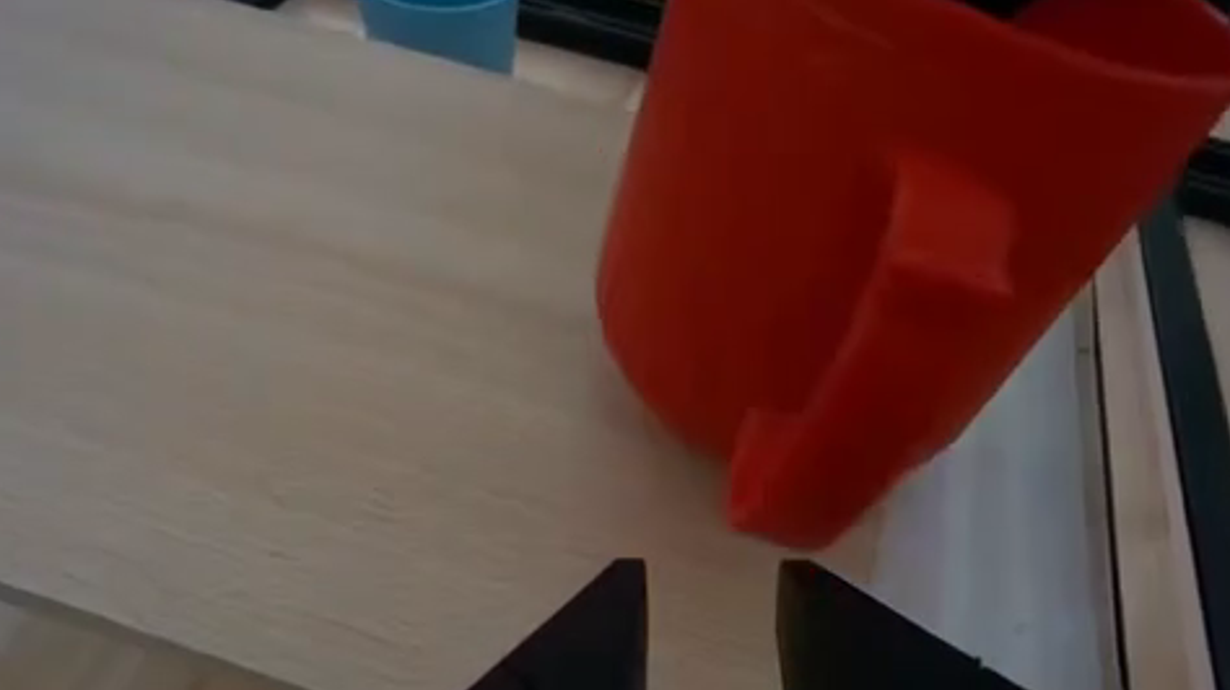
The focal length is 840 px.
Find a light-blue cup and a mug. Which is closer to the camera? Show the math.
Light-blue cup: at (473, 40), depth: about 39.1 cm
Mug: at (906, 154), depth: about 10.8 cm
Comparison: 10.8 < 39.1
Closer to the camera: mug
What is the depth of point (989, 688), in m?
0.070
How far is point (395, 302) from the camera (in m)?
0.198
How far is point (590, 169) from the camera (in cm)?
24.0
